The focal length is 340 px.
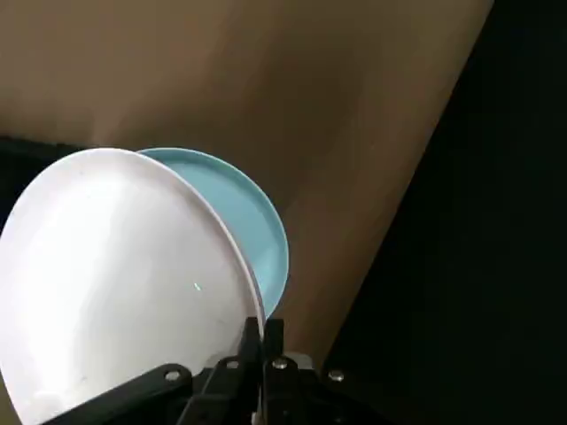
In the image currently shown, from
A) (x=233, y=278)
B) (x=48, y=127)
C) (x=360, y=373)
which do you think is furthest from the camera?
(x=360, y=373)

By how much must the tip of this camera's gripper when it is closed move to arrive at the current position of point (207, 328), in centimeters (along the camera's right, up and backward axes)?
(-2.8, -0.1, -0.9)

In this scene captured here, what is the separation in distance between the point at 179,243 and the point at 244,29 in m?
0.238

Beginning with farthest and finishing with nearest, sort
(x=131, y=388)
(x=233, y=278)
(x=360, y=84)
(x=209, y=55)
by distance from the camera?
1. (x=360, y=84)
2. (x=209, y=55)
3. (x=233, y=278)
4. (x=131, y=388)

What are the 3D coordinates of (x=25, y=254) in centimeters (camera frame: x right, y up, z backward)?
(-13.8, -2.2, -18.1)

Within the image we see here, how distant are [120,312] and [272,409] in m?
0.130

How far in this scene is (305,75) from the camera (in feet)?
1.258

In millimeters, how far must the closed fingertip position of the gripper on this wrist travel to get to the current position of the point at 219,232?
51

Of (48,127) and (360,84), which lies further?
(360,84)

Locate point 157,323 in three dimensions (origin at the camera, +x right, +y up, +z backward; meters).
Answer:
(-0.065, -0.056, -0.174)

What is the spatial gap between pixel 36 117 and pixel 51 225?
0.381 feet

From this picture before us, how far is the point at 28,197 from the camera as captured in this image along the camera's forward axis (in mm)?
170

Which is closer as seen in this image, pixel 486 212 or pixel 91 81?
pixel 91 81

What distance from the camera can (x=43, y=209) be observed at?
174 millimetres

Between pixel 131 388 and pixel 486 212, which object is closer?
pixel 131 388

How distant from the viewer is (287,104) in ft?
1.263

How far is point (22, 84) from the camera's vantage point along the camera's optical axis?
23.3cm

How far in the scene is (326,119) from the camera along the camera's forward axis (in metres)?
0.434

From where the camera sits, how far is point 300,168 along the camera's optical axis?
0.443 m

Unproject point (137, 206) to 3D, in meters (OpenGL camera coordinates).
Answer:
(-0.073, 0.004, -0.169)

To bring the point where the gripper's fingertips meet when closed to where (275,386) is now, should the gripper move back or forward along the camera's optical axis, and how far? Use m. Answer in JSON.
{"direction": "back", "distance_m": 0.060}

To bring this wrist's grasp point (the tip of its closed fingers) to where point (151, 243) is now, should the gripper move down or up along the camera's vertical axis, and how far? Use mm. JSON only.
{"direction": "up", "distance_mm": 40}

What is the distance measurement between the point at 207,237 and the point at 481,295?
20.56 inches

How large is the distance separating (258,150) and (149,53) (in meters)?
0.149

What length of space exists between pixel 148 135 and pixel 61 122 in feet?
0.217

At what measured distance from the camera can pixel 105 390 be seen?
177 mm

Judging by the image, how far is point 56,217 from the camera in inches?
6.97
